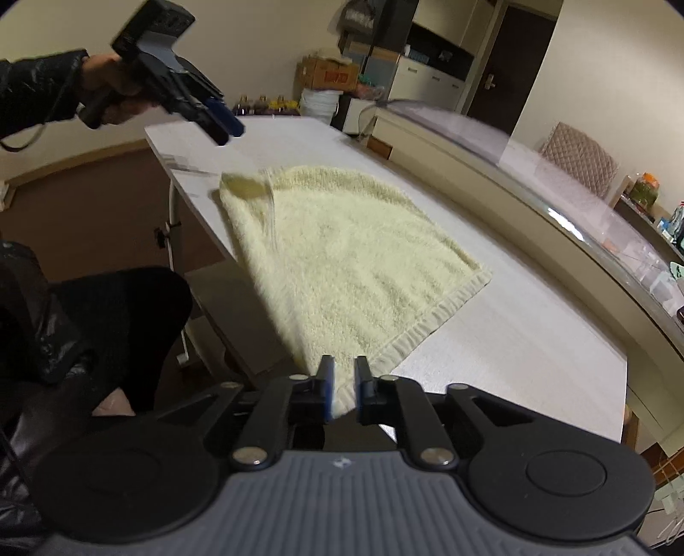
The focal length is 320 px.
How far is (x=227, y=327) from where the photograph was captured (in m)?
0.562

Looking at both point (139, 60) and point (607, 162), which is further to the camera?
point (607, 162)

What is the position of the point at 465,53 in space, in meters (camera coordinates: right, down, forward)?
(1.234, -2.478, 2.501)

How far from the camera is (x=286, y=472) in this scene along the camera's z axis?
4.9 cm

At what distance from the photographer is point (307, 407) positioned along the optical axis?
9.5 cm

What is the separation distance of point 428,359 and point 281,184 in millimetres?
275

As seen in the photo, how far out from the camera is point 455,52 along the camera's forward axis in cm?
252.6

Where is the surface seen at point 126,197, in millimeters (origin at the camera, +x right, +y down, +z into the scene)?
(-1140, -471, 1302)

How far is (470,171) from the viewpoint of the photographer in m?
0.454

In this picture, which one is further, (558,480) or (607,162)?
(607,162)

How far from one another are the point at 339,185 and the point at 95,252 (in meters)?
1.195

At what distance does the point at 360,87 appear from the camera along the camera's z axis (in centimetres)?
217.3

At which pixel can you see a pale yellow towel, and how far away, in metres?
[342,248], 0.321 metres

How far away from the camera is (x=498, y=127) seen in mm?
2778

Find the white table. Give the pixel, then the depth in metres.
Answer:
(513, 342), 0.286 metres

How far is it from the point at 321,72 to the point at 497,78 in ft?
6.631

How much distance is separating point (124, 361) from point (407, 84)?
288.3 cm

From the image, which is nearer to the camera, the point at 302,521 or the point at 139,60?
the point at 302,521

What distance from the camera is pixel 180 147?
413 millimetres
